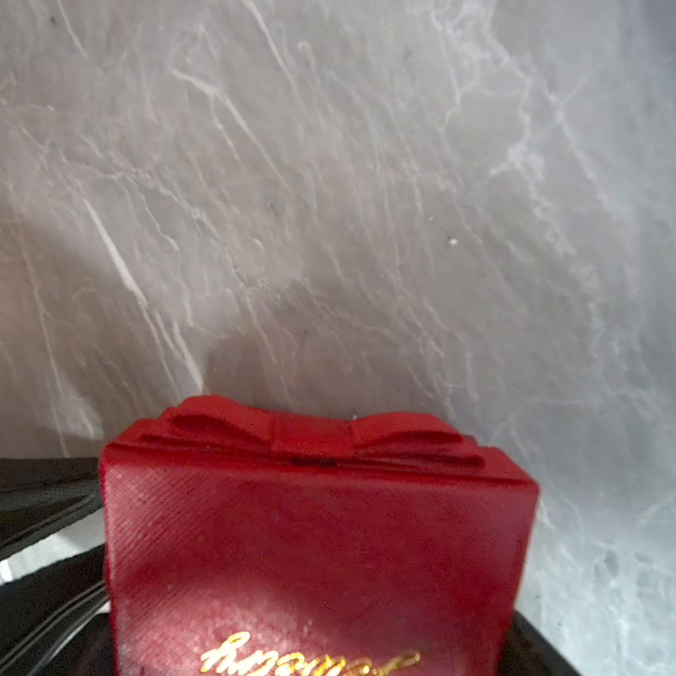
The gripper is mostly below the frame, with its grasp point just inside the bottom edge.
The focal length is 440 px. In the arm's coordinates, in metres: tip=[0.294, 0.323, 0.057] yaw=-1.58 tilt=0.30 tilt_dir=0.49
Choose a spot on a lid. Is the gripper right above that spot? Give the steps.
Lid: pixel (318, 579)
Spot straight below the gripper: (308, 635)
Error right in the image: about 0.003 m
Error up in the image: about 0.016 m
Image right, in the arm's axes = (cos(yaw), sin(yaw)) = (cos(-1.58), sin(-1.58)) = (-0.009, -1.000)
Image up, in the arm's axes = (-sin(yaw), cos(yaw)) = (1.000, -0.009)
Move = error right * image right + error up * image up = 0.003 * (-0.009, -1.000) + 0.016 * (1.000, -0.009) = (0.016, -0.003) m
Goal = tip + move = (0.294, 0.323) + (0.016, -0.003) = (0.310, 0.320) m
Distance to move = sqrt(0.016^2 + (-0.003)^2) = 0.016 m
Lined up (within 0.02 m)? 0.016 < 0.02, so yes
